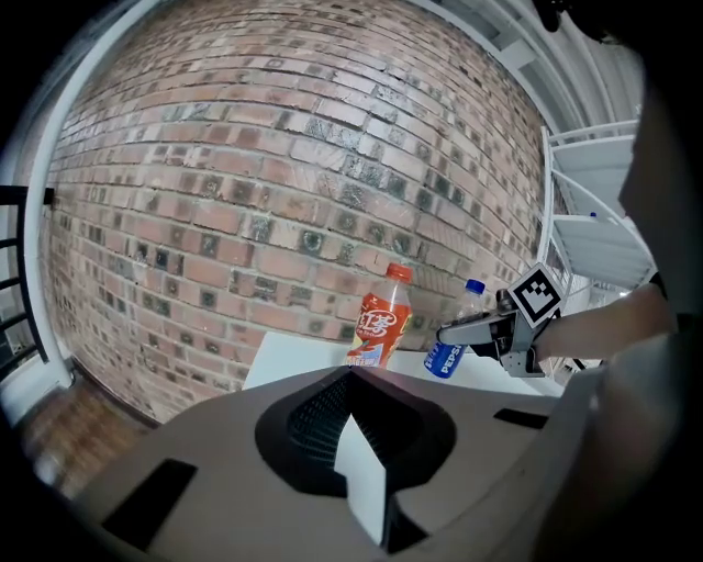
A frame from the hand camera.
1. What's nearer the camera in this picture, the surface at (452,194) or the orange bottle?
the orange bottle
